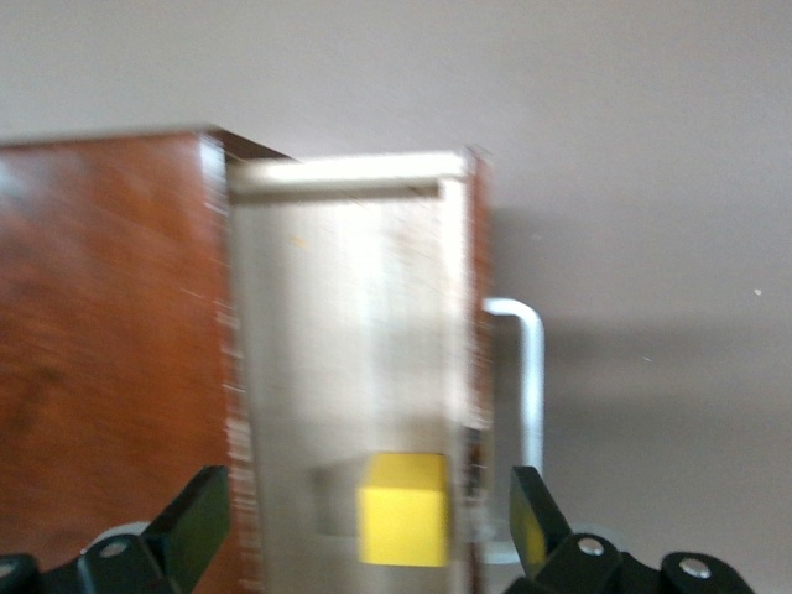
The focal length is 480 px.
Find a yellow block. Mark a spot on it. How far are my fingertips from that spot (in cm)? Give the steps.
Where the fingertips would meet: at (369, 483), depth ≈ 16.4 cm
Yellow block: at (404, 509), depth ≈ 26.7 cm
Ahead = object depth − fingertip depth = 26.7 − 16.4 = 10.3 cm
Right of the fingertips ≈ 1.3 cm
Down from the fingertips ≈ 5.3 cm
Total distance = √(ahead² + right² + down²) = √(10.3² + 1.3² + 5.3²) = 11.7 cm
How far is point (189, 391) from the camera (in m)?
0.236
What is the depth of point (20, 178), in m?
0.229
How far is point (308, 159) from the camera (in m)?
0.419
